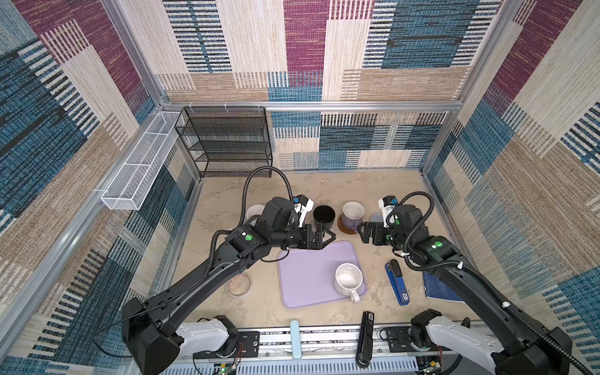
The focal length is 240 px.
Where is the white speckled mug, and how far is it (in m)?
(348, 276), 0.866 m
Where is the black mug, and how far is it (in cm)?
(321, 212), 94.2 cm
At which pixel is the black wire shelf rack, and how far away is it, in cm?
(222, 141), 111.4 cm
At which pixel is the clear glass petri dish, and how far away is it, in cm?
(240, 287), 86.4 cm
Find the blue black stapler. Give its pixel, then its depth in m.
(395, 274), 0.848 m
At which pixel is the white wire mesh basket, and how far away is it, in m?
(128, 189), 0.712 m
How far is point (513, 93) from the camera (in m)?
0.735
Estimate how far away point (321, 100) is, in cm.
96.8
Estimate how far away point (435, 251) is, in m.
0.532
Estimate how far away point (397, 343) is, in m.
0.740
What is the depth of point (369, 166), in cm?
126.3
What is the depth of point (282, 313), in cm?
80.8
